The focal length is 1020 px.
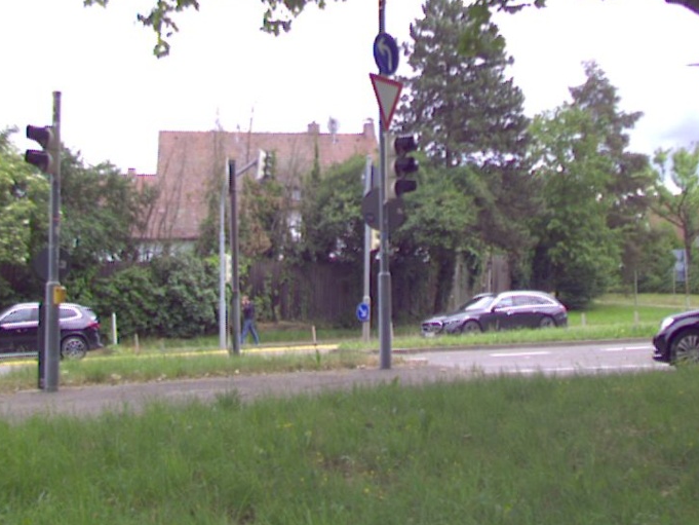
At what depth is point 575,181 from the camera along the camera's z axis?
57.9 meters

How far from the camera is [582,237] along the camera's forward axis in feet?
187

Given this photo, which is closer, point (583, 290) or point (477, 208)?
point (477, 208)

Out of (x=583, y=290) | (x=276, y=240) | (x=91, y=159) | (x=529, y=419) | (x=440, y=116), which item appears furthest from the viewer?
(x=583, y=290)

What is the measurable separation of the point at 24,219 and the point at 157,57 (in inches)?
909

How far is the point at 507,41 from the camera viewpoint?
25.9ft

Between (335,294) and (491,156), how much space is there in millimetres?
9203

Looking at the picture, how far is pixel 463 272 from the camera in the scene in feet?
170

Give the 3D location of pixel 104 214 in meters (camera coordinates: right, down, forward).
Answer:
(-8.66, -1.65, 35.94)

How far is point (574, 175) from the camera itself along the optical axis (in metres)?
56.6

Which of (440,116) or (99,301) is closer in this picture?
(99,301)

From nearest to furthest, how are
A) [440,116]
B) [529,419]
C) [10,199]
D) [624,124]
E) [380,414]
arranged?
[529,419], [380,414], [10,199], [440,116], [624,124]

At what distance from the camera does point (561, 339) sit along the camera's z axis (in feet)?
89.0

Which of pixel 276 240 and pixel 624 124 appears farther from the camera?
pixel 624 124

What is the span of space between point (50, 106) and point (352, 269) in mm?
32580

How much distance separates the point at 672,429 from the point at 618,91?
61.1 meters

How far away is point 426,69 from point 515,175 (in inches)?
234

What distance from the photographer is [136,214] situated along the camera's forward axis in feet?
122

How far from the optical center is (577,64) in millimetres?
65832

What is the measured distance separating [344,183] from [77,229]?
10918 millimetres

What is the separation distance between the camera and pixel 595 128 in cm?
6034

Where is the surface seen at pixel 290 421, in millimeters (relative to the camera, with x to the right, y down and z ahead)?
(-467, 1233, 8145)

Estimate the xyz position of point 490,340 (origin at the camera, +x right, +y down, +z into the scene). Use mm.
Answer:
(3598, 1947, 26308)
